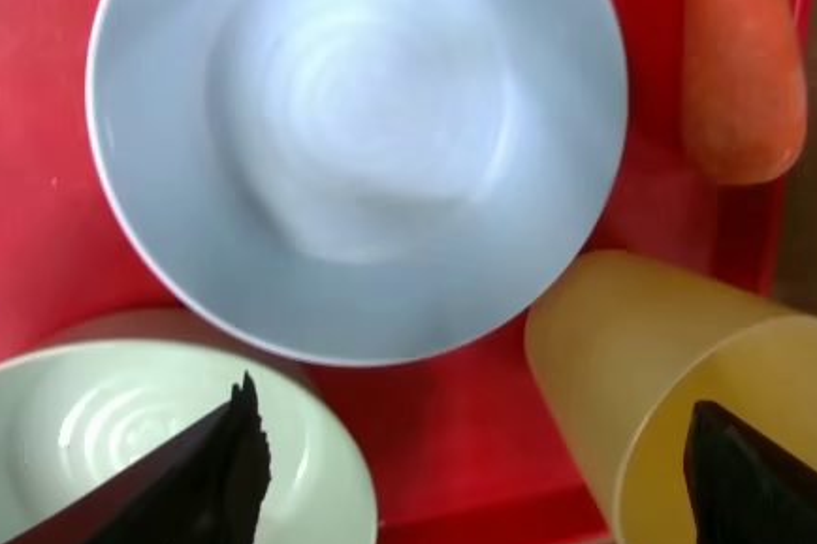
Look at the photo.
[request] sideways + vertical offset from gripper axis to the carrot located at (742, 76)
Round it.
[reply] Move 0.08 m to the right and 0.03 m up.
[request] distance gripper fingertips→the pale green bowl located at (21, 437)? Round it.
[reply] My estimate: 0.15 m.
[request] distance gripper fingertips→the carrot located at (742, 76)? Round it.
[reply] My estimate: 0.14 m.
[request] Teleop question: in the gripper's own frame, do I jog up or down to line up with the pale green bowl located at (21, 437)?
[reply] It's down in the gripper's frame.
